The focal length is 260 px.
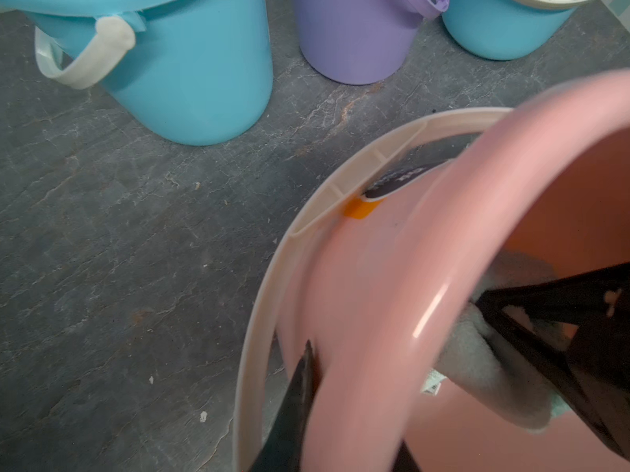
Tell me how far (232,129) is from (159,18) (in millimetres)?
138

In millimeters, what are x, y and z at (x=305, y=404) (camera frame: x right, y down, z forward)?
(-2, 42, 71)

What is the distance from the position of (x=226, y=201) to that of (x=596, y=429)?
1.067 ft

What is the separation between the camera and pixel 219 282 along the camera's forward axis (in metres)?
0.29

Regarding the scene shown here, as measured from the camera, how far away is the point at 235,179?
0.32 meters

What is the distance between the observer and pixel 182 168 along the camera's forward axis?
0.32m

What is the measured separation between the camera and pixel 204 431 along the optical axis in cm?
25.2

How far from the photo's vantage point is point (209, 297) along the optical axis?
28.3 cm

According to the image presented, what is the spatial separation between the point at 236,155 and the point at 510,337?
1.027 feet

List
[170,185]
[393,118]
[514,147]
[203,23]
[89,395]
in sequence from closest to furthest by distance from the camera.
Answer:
1. [514,147]
2. [203,23]
3. [89,395]
4. [170,185]
5. [393,118]

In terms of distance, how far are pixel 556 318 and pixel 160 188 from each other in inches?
14.41

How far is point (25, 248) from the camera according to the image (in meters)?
0.30

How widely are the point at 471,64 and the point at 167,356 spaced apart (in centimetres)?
52.4

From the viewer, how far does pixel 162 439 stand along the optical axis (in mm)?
251

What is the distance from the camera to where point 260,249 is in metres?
0.30

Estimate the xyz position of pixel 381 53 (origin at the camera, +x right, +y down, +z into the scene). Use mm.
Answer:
(82, -208, 311)

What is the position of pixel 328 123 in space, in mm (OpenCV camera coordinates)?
(19, -138, 341)

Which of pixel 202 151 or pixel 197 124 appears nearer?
pixel 197 124

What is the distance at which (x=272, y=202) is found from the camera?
312 mm

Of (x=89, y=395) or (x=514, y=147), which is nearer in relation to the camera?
(x=514, y=147)

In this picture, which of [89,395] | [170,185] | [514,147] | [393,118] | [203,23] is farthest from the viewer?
[393,118]

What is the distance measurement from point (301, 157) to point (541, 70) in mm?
393
